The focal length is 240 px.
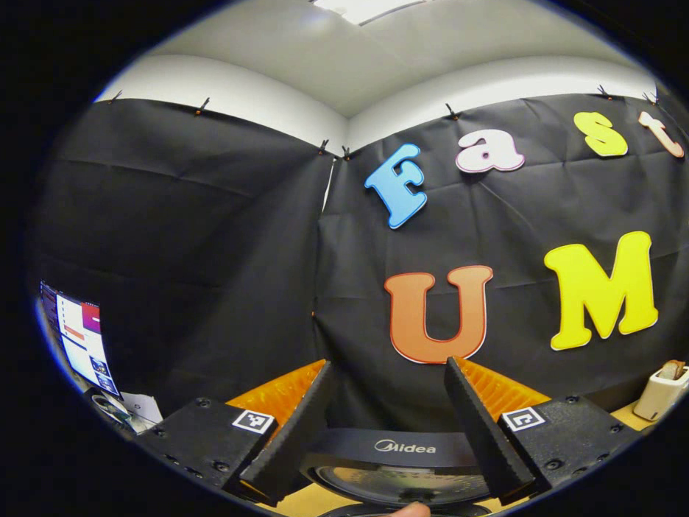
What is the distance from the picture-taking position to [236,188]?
730mm

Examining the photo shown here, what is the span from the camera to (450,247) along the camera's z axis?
59.1 cm

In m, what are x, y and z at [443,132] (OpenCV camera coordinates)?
(0.340, -0.544, 0.695)

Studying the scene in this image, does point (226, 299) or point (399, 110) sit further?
point (399, 110)

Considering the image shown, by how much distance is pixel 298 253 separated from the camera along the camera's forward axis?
0.843 metres

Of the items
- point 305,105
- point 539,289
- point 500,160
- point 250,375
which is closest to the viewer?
point 539,289

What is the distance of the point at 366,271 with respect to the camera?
730 mm

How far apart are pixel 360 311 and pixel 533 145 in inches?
31.39

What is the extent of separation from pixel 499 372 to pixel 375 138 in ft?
3.917

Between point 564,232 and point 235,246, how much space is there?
95.0 centimetres

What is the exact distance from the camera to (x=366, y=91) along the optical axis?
1.127 metres

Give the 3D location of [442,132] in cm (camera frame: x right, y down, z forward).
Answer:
(33.7, -54.0, 69.6)

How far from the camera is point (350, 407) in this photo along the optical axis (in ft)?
2.047

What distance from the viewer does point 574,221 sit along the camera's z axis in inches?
13.63

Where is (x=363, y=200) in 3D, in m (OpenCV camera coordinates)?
(0.065, -0.247, 0.853)

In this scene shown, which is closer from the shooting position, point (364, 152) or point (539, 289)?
point (539, 289)

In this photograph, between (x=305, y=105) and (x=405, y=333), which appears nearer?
(x=405, y=333)

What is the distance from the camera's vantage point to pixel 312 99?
1205mm

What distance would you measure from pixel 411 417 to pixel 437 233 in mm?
612

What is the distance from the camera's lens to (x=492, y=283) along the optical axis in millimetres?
483

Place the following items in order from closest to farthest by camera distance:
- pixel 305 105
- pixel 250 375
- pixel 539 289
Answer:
pixel 539 289 → pixel 250 375 → pixel 305 105

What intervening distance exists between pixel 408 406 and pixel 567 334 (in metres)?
0.459

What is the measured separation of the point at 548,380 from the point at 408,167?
85.6 centimetres
